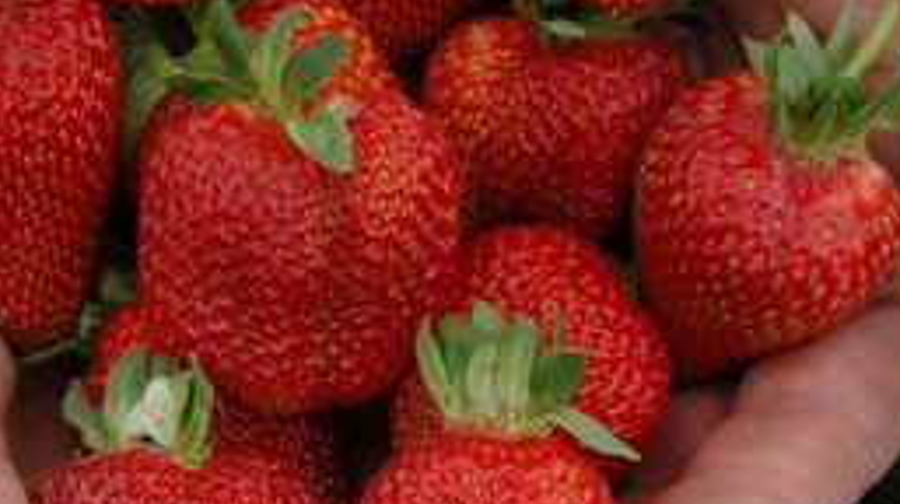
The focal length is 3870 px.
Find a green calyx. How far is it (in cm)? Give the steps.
Position in the image: (506, 379)
Edges: (418, 334), (635, 453)
Span in the image = sqrt((635 - 418)**2 + (453 - 334)**2) = 247 px
True span ~ 3.0 cm
Depth = focal length * true span / span in the image = 3870 * 3.0 / 247 = 47.0 cm
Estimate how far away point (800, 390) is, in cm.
50.5
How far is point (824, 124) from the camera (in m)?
0.482
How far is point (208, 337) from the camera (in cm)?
47.7
